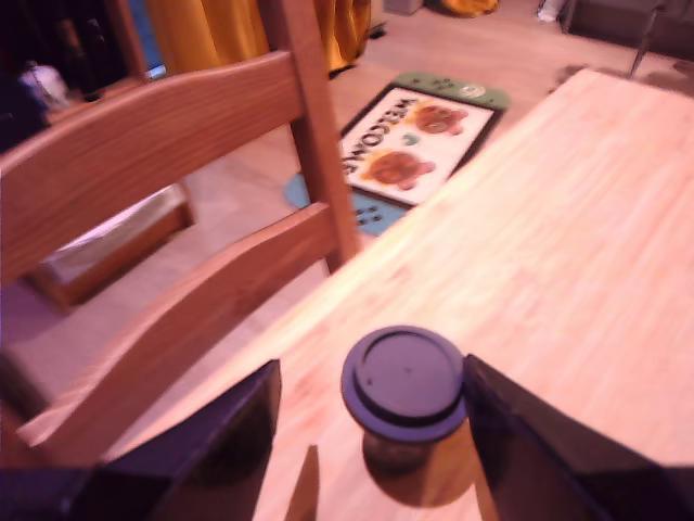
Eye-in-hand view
From the viewpoint, the chair at (190, 117) is farther than the tabletop at (586, 229) by approximately 84 millimetres.
The distance between the lens and the dark capsule at (402, 388) is 130 millimetres.
The range from the camera to pixel (273, 245) is 407 millimetres.
From the viewpoint of this photo, pixel (232, 375) is 182 millimetres away.
As far as I can tell, pixel (116, 79) is 1056 millimetres from the camera.
From the lens, pixel (94, 315) is about 1113 millimetres away.
As the crow flies, pixel (232, 375) to the chair at (190, 117) is 197 millimetres.
From where the picture was taken, pixel (345, 145) is about 1541 millimetres away.
